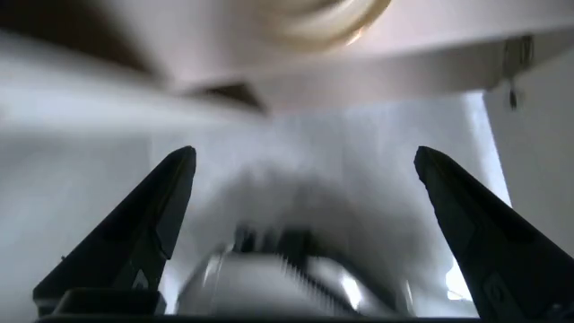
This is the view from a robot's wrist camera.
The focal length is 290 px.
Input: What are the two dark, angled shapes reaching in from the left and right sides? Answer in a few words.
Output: Gripper fingers
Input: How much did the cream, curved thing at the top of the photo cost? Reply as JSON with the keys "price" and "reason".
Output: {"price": null, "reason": "The photo doesn't show what it cost, so I can't tell."}
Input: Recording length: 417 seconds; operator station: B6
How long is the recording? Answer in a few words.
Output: 417 seconds
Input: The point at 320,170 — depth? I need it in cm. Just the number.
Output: 66.1
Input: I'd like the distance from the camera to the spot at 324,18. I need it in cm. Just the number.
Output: 25.4
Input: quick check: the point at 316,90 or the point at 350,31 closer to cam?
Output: point at 350,31
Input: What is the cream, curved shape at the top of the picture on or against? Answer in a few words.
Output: A pale, flat surface
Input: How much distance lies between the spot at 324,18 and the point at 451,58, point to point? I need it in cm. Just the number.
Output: 29.9
